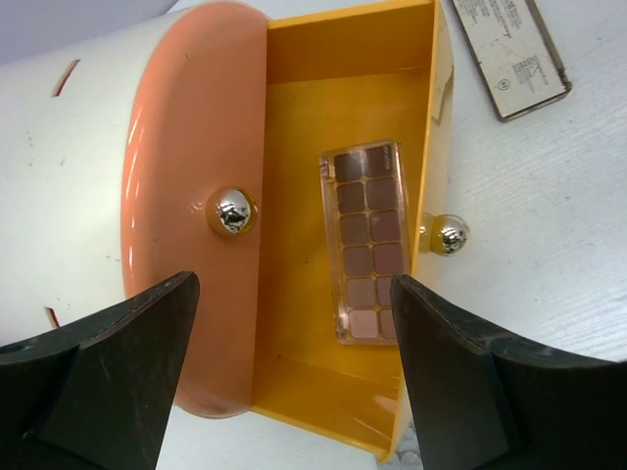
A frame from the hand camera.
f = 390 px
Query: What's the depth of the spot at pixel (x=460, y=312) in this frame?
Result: 4.0 inches
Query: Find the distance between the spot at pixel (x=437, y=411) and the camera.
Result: 3.9 inches
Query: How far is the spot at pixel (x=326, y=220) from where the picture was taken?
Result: 10.4 inches
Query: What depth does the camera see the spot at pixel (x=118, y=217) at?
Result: 5.6 inches
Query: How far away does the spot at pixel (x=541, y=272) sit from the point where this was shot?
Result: 11.8 inches
